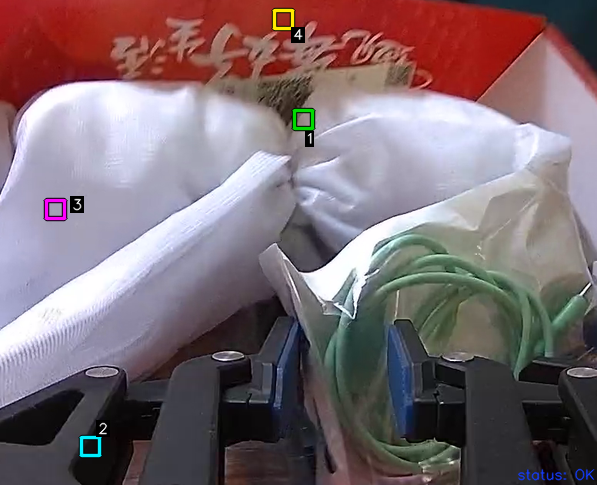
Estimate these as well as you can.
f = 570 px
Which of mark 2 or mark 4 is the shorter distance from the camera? mark 2
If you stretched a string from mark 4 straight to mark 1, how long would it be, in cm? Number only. 4.2
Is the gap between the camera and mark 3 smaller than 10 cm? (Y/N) N
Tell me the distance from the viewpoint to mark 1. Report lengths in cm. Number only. 22.3
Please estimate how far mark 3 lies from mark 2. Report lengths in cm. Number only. 8.5
